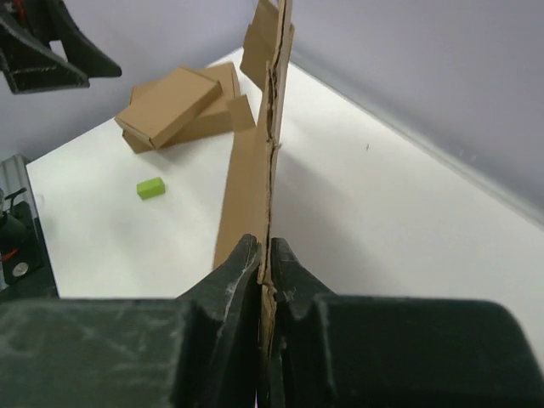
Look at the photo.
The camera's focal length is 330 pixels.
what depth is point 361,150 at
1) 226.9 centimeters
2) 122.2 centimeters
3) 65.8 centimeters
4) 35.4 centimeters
3

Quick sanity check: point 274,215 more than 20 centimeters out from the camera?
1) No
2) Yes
2

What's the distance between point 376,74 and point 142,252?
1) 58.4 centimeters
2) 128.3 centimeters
1

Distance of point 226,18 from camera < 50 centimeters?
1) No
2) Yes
1

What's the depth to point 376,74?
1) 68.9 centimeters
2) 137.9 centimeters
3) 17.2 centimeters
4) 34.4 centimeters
1

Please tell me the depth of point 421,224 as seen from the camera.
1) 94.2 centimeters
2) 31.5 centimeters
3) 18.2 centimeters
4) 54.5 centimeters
4

